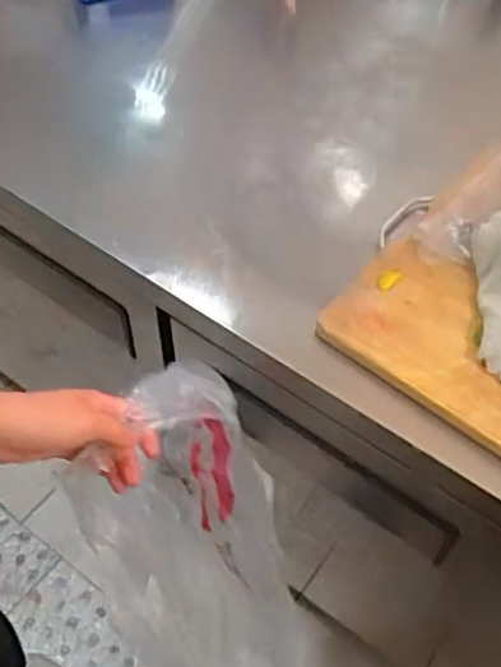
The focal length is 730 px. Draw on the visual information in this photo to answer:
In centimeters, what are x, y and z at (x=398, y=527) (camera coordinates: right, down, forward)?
(16.0, 20.9, 77.1)

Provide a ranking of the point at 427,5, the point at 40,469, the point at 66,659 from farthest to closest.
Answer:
the point at 40,469 > the point at 66,659 > the point at 427,5

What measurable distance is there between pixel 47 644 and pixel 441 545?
0.795m

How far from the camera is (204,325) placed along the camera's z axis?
72.7 centimetres

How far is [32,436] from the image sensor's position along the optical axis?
0.511 meters

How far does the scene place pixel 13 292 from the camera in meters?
1.463

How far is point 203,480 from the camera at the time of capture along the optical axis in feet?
2.200

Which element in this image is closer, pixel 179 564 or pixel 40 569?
pixel 179 564

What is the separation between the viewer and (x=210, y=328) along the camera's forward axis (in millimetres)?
724

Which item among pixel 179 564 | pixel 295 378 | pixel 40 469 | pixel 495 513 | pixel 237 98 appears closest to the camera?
pixel 495 513

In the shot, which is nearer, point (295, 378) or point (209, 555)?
point (295, 378)

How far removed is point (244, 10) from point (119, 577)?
784 millimetres

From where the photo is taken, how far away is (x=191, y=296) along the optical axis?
720 millimetres

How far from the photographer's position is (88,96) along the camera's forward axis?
1009mm

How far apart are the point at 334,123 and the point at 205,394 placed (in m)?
0.427

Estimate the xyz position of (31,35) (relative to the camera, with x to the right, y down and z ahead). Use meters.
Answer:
(-0.302, -0.411, 1.032)

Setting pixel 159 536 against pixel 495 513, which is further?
pixel 159 536

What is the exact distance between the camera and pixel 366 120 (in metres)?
0.865

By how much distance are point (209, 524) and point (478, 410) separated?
0.264 meters

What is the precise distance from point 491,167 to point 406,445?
346 mm

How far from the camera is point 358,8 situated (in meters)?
1.093

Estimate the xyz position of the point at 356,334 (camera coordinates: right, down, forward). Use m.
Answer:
(0.098, 0.001, 0.665)
